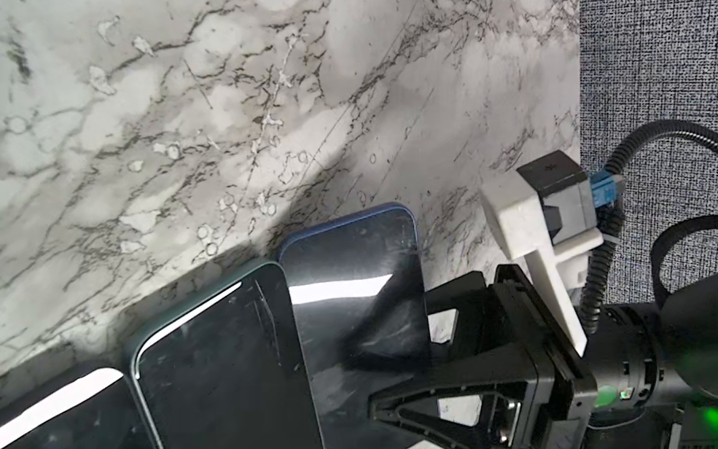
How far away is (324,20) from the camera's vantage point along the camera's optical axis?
24.1 centimetres

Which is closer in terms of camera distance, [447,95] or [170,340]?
[170,340]

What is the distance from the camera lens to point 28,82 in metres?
0.158

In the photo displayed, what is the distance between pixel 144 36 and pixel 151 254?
7.3 centimetres

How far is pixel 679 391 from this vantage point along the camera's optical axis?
0.774ft

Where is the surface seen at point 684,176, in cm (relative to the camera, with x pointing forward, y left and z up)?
(59.3, -43.2, 5.9)

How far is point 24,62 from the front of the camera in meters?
0.157

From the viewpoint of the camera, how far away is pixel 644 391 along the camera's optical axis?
0.785ft

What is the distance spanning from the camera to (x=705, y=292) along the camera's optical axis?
0.738ft

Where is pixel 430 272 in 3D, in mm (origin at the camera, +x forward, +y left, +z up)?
(349, -54, -32)

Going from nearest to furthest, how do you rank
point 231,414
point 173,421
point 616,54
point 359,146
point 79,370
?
point 79,370
point 173,421
point 231,414
point 359,146
point 616,54

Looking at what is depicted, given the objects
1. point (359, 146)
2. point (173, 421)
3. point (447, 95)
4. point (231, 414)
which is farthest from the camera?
point (447, 95)

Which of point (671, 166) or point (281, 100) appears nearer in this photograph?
point (281, 100)

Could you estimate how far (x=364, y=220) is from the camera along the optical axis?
24.1cm

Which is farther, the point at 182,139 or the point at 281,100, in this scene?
the point at 281,100

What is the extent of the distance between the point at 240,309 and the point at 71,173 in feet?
0.258

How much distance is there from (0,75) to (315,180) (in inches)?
5.09

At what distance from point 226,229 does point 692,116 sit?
1.973ft

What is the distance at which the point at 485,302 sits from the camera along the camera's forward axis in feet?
0.919

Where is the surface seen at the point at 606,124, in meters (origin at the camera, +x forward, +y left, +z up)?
(0.631, -0.343, 0.129)

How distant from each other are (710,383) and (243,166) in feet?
0.778

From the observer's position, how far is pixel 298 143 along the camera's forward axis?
23.9 centimetres

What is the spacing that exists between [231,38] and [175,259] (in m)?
0.086
